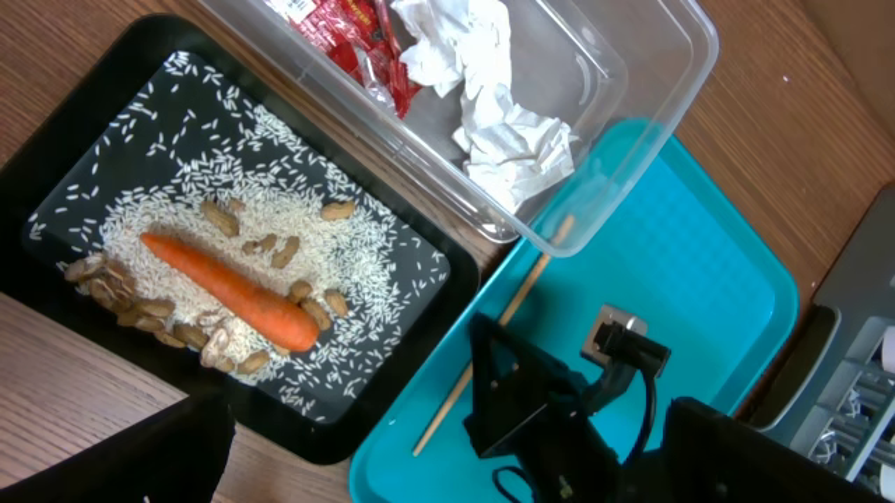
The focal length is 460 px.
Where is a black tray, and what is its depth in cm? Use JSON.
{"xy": [160, 35], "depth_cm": 28.1}
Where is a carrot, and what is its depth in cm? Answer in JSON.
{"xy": [274, 316], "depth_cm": 30.7}
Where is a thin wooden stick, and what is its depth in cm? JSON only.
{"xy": [564, 229], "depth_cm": 31.1}
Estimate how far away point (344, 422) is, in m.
0.355
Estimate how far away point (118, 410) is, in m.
0.314
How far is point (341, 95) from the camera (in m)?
0.312
